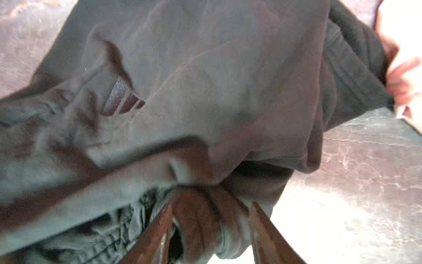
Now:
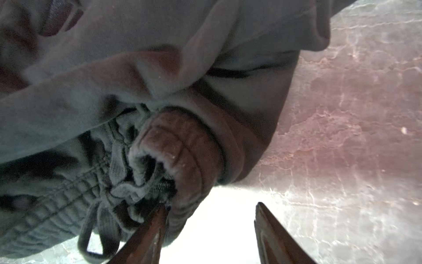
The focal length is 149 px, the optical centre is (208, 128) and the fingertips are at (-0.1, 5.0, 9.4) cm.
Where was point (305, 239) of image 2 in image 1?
out of view
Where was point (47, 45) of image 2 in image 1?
[104, 124]
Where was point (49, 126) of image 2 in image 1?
[105, 207]
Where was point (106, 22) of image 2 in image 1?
[154, 127]
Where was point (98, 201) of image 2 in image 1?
[116, 255]
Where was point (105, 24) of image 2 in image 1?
[153, 129]
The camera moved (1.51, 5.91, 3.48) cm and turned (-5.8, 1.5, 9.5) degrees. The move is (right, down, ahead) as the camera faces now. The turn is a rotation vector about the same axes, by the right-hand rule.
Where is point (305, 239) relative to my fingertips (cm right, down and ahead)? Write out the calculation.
Same point in image 1: out of view, so can't triangulate
Estimated depth ≈ 14.4 cm
Right of the camera ≈ 9.4 cm
Down from the camera ≈ 10.1 cm
From the fingertips = (right, down, depth) - fingertips = (9.4, 10.1, 14.4) - (-0.1, 5.0, 9.4) = (9.5, 5.1, 5.0) cm
Is that point where the fingertips would close? no
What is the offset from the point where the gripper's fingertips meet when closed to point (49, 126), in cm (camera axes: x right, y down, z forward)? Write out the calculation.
Same point in image 1: (105, 207)
Lens distortion: small
With the camera's turn undone = (105, 207) rotated by (5.8, -1.5, -9.5) degrees = (118, 205)
Shift in y = 205 - 126 = 79 px
Pixels from centre = 205 - 128 = 77 px
Depth = (focal length · move down - pixels from centre · move ahead) / shift = (149 · 5.91 - 77 · 3.48) / 79 = (880.59 - 267.96) / 79 = 612.63 / 79 = 7.8 cm
Right of the camera = (x - centre x) · depth / focal length = (49 - 208) · 7.8 / 149 = -8.3 cm
Down from the camera = (y - centre y) · depth / focal length = (126 - 128) · 7.8 / 149 = -0.1 cm
From the fingertips = (right, down, depth) - fingertips = (-8.3, -0.1, 7.8) - (-0.1, 5.0, 9.4) = (-8.2, -5.1, -1.6) cm
Is that point where the fingertips would close? no
